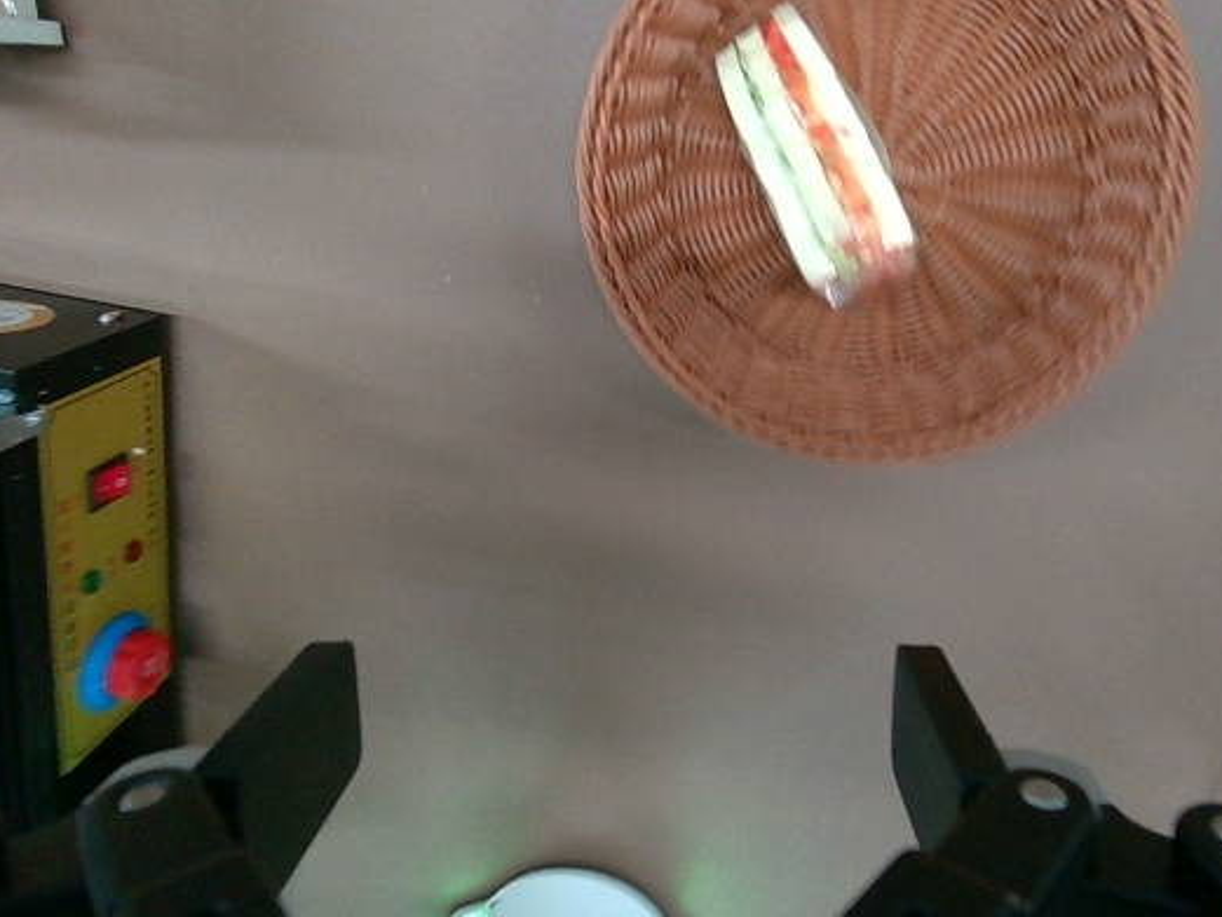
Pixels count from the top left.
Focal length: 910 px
Teleop here, how wide is the sandwich near (817, 158) so I can set the jaws?
Answer:
5.2 centimetres
what depth is the black control box near (50, 540) at
Answer:
48.0 centimetres
How far apart are the sandwich near (817, 158) and the black control box near (50, 540) in real space, point to point?
Answer:
44.4 centimetres
